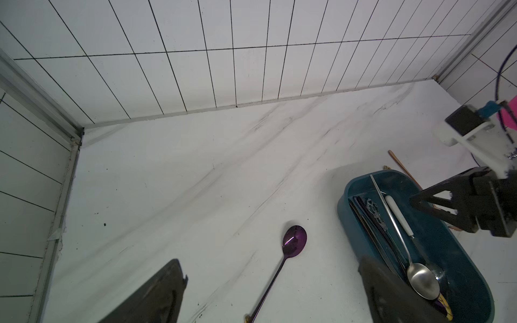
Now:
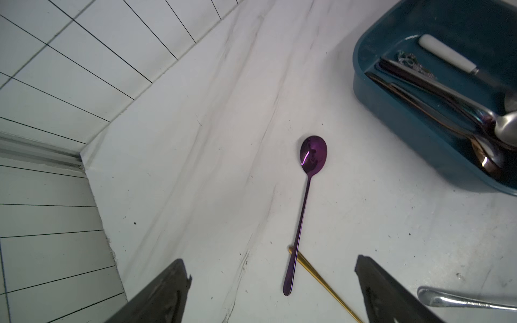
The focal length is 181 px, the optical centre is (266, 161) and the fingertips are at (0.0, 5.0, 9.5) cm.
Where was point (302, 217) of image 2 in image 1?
[267, 292]
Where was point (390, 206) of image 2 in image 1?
[337, 312]
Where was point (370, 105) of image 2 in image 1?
[344, 224]
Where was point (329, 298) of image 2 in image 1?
out of view
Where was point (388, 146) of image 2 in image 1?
[347, 260]
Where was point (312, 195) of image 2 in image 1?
[282, 274]
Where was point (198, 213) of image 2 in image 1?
[176, 244]
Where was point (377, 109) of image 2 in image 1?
[348, 229]
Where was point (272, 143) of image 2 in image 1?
[265, 214]
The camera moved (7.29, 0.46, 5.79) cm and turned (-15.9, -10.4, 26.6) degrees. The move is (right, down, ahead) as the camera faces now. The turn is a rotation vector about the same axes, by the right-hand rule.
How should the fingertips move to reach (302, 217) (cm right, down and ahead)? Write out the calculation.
Same point in image 1: (267, 292)
Lens distortion: small, but non-square pixels can throw off triangulation
Estimated depth ~ 26.0 cm
Right of the camera ~ 5.2 cm
Down from the camera ~ 7.5 cm
Offset = (right, down, depth) - fingertips = (5.2, 7.5, 26.0) - (0.0, 5.0, 9.5) = (5.2, 2.5, 16.5) cm
Is that point where the fingertips would close? no
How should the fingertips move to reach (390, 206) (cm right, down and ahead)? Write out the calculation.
Same point in image 1: (337, 312)
Lens distortion: small, but non-square pixels can throw off triangulation
Estimated depth ~ 24.1 cm
Right of the camera ~ 16.4 cm
Down from the camera ~ 5.5 cm
Offset = (right, down, depth) - fingertips = (16.4, 5.5, 24.1) - (0.0, 5.0, 9.5) = (16.4, 0.5, 14.6) cm
Is that point where the fingertips would close? no
